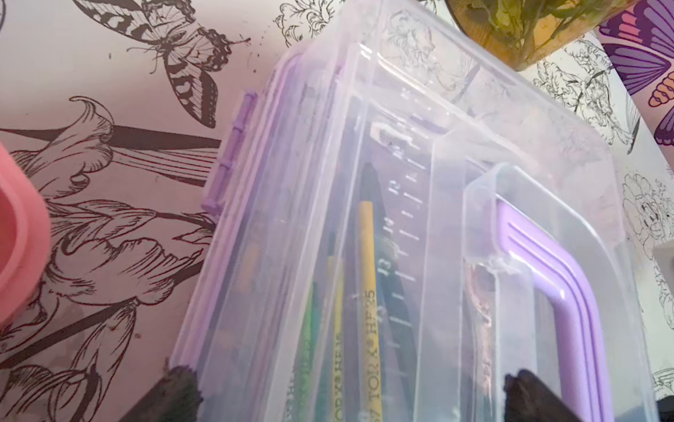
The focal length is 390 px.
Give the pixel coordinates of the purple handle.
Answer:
(563, 286)

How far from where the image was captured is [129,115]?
19.8 cm

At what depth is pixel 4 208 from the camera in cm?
11.3

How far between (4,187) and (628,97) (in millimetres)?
663

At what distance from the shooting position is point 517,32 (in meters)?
0.36

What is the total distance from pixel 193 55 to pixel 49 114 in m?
0.08

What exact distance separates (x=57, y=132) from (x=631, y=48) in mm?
683

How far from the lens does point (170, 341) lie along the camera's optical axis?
0.18 meters

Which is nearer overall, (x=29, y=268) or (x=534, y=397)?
(x=534, y=397)

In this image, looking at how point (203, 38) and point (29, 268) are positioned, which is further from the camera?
point (203, 38)

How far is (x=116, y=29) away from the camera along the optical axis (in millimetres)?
205

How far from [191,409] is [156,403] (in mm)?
15

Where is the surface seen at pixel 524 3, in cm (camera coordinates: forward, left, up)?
(33.9, -17.4, 18.0)

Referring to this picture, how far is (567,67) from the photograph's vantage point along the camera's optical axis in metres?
0.45

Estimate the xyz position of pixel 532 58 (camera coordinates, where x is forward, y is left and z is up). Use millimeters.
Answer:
(375, -198, 145)

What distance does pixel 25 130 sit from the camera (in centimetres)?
17.6

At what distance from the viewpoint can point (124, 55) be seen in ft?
0.67

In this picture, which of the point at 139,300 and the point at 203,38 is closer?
the point at 139,300
